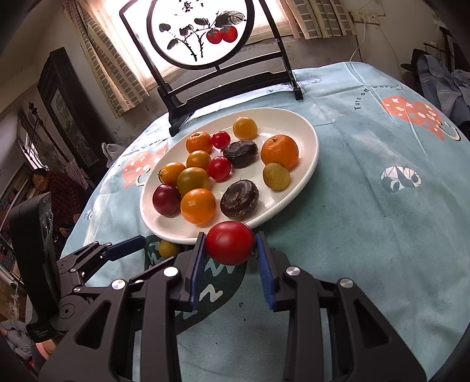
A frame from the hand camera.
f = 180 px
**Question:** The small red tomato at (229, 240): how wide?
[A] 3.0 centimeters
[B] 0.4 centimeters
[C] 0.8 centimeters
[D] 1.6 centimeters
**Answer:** [A]

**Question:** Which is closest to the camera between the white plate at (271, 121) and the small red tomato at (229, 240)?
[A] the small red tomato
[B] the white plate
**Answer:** [A]

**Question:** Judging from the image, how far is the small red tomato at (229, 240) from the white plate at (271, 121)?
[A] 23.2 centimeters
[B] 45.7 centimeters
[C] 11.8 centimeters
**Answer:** [A]

